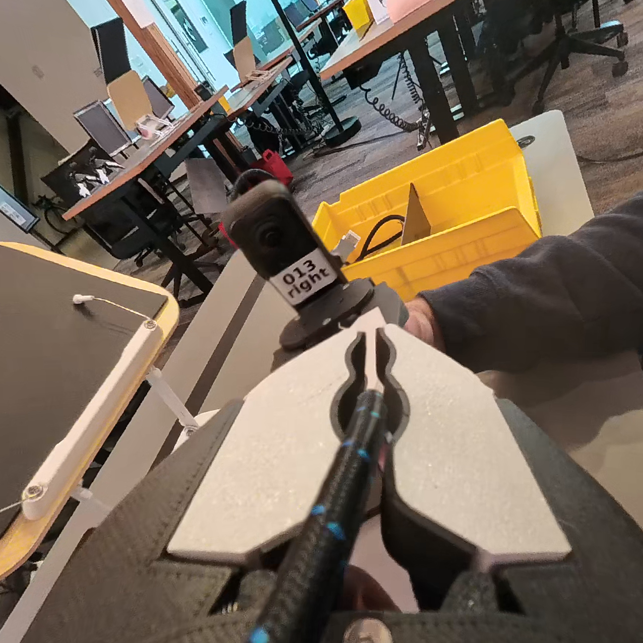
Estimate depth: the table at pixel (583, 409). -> ~12.0 inches.
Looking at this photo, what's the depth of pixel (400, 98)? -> ~150.4 inches.
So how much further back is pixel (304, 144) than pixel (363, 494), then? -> ~176.9 inches.
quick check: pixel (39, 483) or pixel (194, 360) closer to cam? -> Pixel (39, 483).
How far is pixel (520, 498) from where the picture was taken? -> ~2.5 inches.
